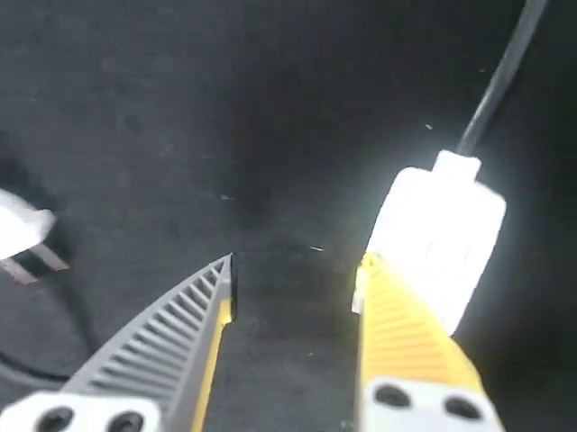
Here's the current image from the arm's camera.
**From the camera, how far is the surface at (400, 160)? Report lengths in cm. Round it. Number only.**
13

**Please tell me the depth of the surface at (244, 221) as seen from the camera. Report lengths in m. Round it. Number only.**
0.13

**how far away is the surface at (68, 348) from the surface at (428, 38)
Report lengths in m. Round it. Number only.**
0.16

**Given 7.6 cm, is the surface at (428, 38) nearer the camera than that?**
No

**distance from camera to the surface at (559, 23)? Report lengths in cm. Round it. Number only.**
11

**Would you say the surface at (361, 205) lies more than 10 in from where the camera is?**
No

